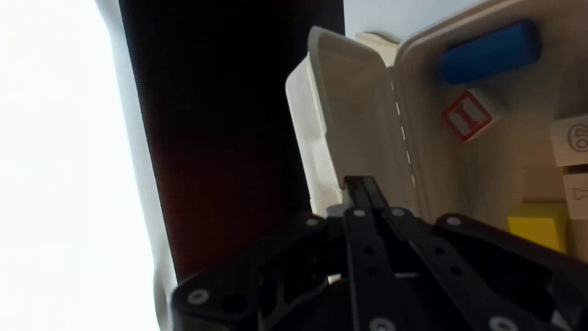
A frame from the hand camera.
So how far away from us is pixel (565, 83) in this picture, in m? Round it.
0.24m

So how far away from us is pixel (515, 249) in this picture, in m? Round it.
0.10m

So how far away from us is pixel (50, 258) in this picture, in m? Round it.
0.76m

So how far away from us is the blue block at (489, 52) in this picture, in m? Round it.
0.26m

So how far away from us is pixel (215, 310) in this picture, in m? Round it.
0.08m

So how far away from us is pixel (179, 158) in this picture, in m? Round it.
0.83m

